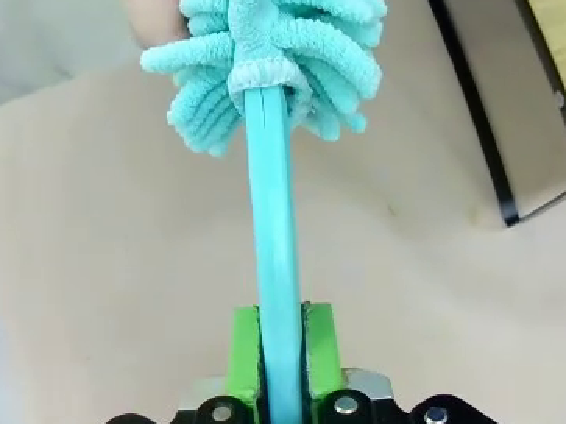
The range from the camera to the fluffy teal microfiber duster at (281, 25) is 5.0 in.
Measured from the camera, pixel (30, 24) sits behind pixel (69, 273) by 44.6 in.
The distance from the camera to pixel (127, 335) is 15.8 in.
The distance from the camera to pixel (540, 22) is 9.1 in.
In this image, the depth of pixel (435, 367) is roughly 14.4 in.
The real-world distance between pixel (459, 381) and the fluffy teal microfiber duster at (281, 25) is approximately 12.2 in.
